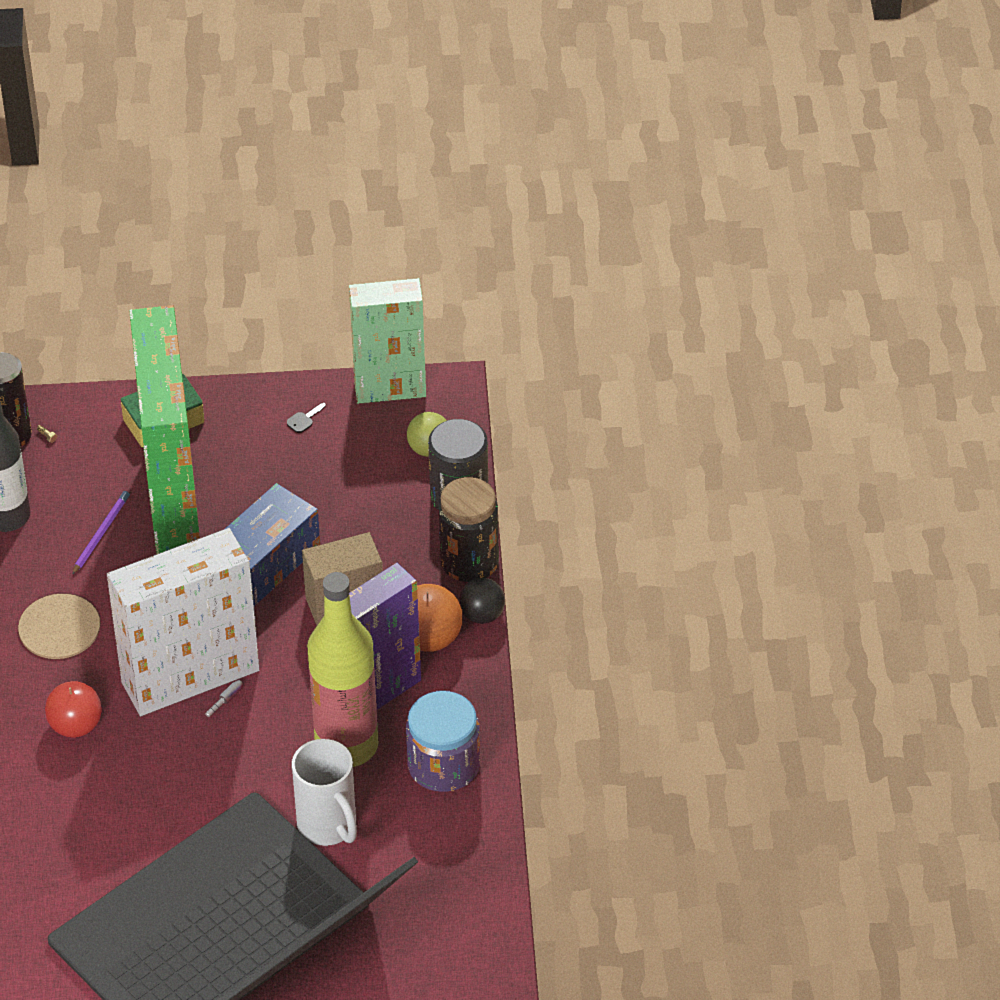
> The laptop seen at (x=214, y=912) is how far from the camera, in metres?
about 4.41 meters
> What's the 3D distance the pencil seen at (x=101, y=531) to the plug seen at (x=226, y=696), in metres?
about 0.32 meters
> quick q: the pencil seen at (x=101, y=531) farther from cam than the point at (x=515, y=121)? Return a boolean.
false
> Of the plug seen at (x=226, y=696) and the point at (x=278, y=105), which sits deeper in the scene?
the point at (x=278, y=105)
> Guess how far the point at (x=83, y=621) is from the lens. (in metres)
about 4.71 meters
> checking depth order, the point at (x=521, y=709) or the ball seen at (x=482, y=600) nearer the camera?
the ball seen at (x=482, y=600)
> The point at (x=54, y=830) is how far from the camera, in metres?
about 4.50 meters
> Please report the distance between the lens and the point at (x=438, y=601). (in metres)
about 4.63 meters
